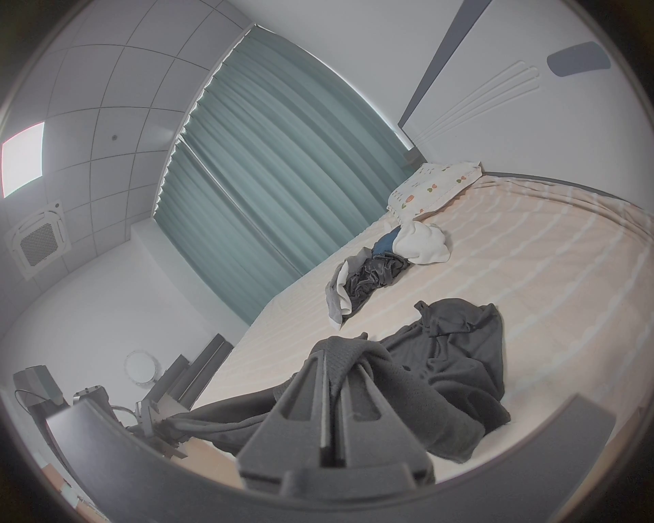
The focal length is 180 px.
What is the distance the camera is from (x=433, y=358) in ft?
0.842

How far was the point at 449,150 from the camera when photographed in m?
0.658

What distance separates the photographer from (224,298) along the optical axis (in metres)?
2.741

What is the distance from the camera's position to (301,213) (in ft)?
5.918

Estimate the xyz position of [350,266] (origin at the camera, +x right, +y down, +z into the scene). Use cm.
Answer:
(8.2, 1.5, 59.6)

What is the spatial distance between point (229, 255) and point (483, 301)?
2.626m

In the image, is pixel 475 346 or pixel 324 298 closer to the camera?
pixel 475 346

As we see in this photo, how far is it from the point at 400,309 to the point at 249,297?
8.496 feet

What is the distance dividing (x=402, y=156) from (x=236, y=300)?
2985mm

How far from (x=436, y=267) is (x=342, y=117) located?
62.32 inches

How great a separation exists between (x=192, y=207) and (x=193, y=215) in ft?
0.380

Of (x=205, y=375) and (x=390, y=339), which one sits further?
(x=205, y=375)

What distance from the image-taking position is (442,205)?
625 millimetres

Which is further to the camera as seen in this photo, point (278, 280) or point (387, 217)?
point (278, 280)

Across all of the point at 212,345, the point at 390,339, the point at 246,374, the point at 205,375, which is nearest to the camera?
the point at 390,339

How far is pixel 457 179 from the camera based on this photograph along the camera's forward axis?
58.7cm

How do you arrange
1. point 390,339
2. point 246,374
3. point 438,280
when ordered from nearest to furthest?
point 390,339, point 438,280, point 246,374

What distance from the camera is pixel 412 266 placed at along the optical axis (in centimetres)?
52.8

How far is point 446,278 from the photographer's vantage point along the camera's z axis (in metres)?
0.377

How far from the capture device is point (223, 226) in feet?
6.856

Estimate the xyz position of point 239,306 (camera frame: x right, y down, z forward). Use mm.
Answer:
(-1453, 762, 2747)

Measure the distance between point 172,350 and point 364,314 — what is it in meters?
3.006

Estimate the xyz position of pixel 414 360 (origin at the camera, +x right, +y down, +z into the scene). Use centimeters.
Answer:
(16.4, 18.2, 28.1)
